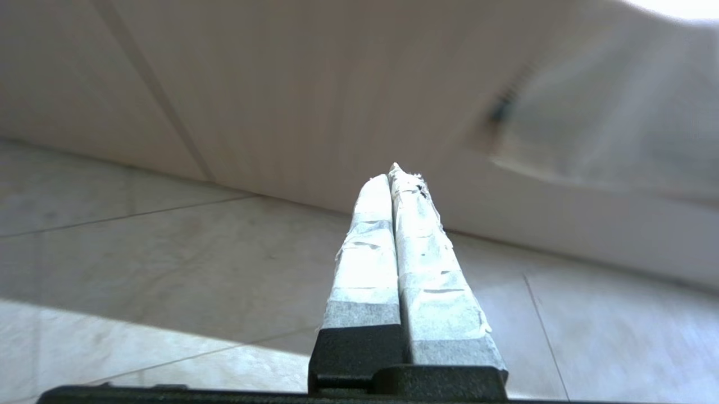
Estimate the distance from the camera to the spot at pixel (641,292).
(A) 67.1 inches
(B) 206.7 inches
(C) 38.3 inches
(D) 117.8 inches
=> C
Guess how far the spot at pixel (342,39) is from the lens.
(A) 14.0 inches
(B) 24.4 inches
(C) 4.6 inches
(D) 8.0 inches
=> A
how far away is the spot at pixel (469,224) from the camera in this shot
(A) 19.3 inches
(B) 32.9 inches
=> B
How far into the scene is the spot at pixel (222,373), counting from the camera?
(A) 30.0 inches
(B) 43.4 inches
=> A
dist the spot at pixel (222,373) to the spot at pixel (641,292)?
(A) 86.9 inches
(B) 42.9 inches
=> B
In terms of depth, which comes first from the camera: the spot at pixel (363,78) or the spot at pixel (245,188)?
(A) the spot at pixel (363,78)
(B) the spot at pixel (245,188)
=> A
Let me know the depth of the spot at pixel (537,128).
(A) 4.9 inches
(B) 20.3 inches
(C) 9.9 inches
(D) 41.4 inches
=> B
